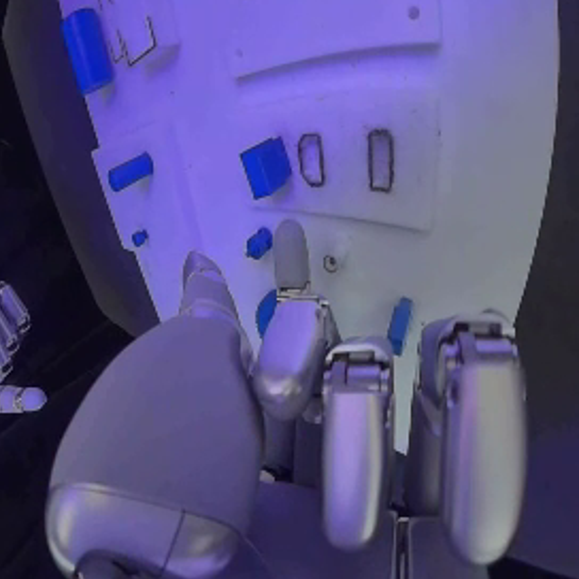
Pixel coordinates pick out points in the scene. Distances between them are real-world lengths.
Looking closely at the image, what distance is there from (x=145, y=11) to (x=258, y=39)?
0.266 ft

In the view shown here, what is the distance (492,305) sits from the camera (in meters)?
0.14

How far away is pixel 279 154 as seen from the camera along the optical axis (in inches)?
6.17

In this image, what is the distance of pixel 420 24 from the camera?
100 millimetres

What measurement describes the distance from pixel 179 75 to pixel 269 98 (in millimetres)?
73

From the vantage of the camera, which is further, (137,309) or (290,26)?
(137,309)

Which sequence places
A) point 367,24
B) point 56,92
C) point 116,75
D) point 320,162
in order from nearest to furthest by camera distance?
point 367,24, point 320,162, point 116,75, point 56,92

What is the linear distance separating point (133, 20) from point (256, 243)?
15.4 centimetres

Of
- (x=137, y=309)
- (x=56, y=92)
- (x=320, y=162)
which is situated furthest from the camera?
(x=137, y=309)

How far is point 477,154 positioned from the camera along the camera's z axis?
0.12 m

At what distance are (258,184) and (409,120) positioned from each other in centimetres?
8.1

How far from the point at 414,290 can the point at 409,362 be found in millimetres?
43

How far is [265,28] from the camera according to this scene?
13.0 centimetres

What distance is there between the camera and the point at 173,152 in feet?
0.67

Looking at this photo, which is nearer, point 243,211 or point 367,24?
point 367,24

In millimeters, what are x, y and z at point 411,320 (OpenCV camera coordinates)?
(76, 14, 172)

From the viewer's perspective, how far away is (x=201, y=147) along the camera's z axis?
0.629 ft

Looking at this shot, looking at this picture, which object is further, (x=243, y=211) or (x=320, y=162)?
(x=243, y=211)

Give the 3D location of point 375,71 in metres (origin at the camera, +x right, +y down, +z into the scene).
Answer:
(0.042, -0.081, 0.121)

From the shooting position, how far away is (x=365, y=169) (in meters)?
0.14

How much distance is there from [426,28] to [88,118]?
32.3cm

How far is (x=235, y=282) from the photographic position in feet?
0.80

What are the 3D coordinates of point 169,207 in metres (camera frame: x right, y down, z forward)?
(-0.101, -0.057, 0.230)
